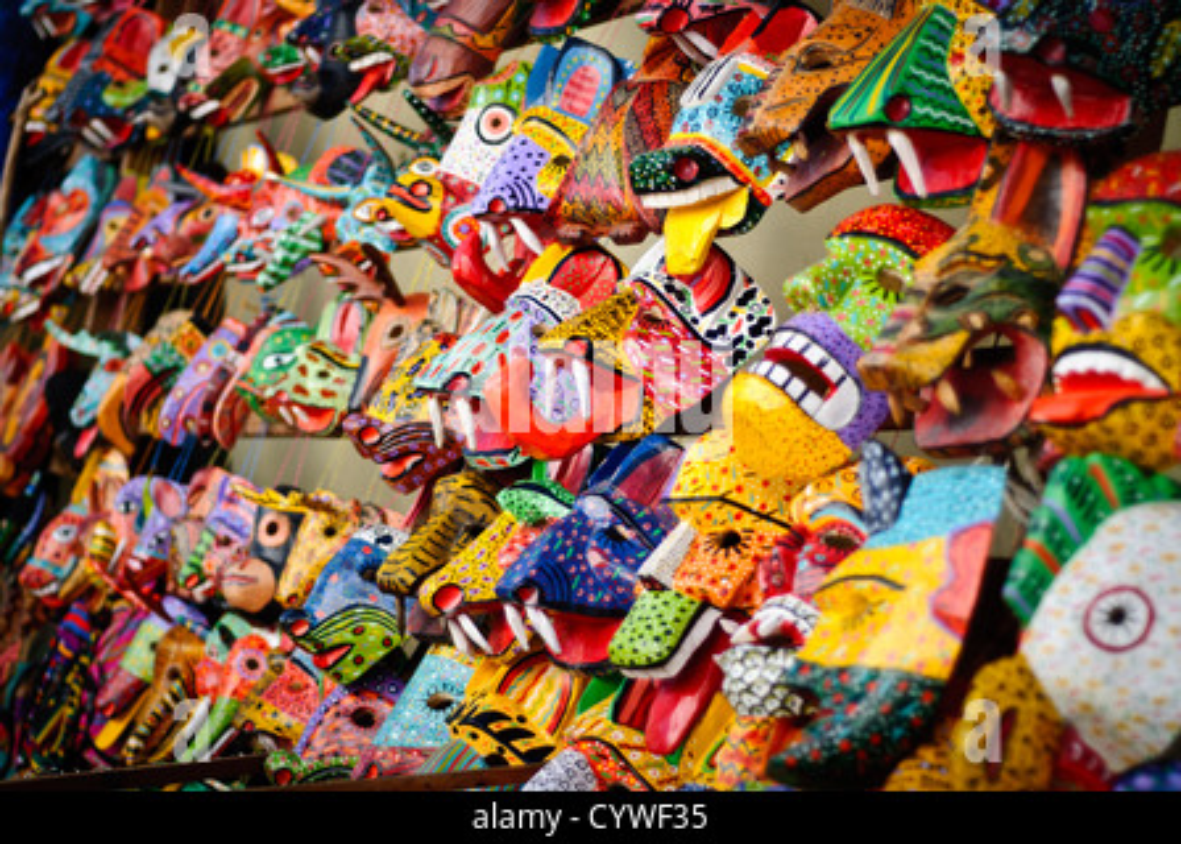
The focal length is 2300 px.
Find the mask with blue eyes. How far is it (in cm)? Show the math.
Position in the image: (594, 555)
Edge pixels: (547, 647), (662, 436)
Size in pixels = √((662 − 547)² + (647 − 436)²) = 240 px
Actual size ≈ 15.6 cm
Depth = focal length × actual size ÷ size in pixels = 2300 × 15.6 ÷ 240 = 149.5 cm
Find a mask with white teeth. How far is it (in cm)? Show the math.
Position in the image: (520, 346)
Edge pixels: (465, 454), (591, 246)
Size in pixels = √((591 − 465)² + (454 − 246)²) = 243 px
Actual size ≈ 17.5 cm
Depth = focal length × actual size ÷ size in pixels = 2300 × 17.5 ÷ 243 = 165.6 cm
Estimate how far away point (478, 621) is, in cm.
162.4
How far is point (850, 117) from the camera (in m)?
1.333
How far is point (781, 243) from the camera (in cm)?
181.8
